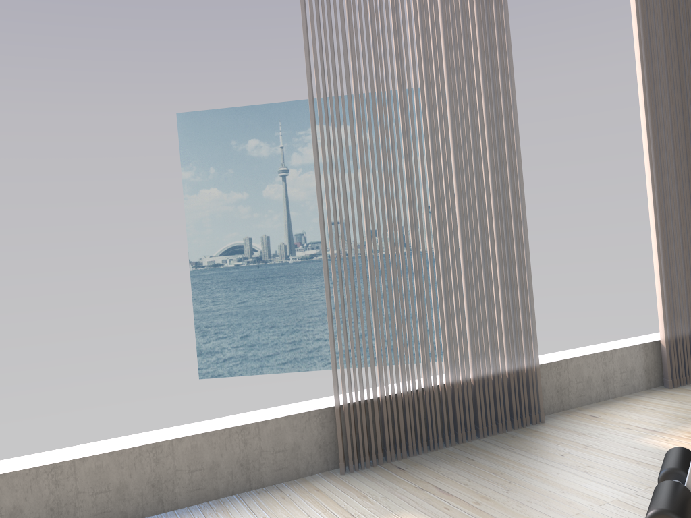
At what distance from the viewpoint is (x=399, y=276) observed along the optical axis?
2590 mm

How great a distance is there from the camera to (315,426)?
8.12 ft

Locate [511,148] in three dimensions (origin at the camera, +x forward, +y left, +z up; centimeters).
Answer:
(293, -81, 54)

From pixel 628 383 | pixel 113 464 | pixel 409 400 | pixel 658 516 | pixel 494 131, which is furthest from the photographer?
pixel 628 383

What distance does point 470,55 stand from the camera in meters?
2.81

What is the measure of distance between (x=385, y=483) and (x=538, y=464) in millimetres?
611

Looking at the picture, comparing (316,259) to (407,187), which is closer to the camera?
(407,187)

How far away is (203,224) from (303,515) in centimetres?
3180

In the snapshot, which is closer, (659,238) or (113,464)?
(113,464)

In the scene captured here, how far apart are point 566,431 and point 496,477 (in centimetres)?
65

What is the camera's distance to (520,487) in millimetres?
2153

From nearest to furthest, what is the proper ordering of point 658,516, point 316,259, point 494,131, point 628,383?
point 658,516, point 494,131, point 628,383, point 316,259

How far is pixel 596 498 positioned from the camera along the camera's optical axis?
200 centimetres

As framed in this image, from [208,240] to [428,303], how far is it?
31178mm

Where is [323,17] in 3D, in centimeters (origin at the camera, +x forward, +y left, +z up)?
(248, 9, 100)

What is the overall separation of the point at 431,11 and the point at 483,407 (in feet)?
5.98

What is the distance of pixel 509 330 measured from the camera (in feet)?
9.43

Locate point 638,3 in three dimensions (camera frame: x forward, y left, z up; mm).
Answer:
(3334, -1630, 1423)

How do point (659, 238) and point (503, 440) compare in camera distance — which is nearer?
point (503, 440)

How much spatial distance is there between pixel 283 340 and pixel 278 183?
8.59 m

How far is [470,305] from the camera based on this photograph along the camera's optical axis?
2.74m

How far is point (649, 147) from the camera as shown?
10.9 feet

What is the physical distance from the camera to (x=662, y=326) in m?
3.34
